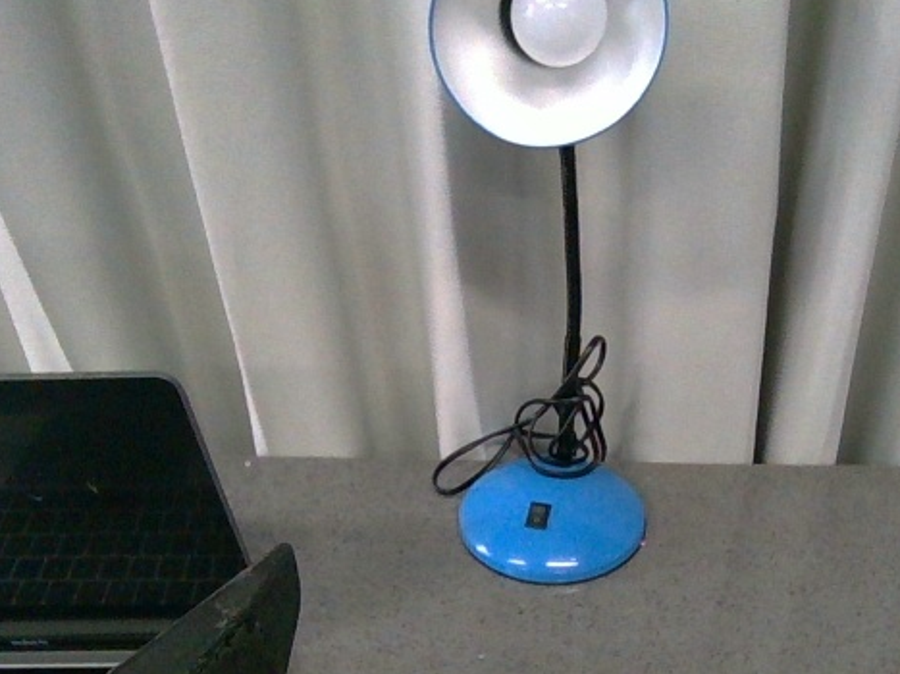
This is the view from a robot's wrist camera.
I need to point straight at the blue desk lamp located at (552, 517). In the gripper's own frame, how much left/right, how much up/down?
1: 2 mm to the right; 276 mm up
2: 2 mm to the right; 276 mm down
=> 2
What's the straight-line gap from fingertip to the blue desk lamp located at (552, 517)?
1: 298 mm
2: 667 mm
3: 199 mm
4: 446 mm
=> 4
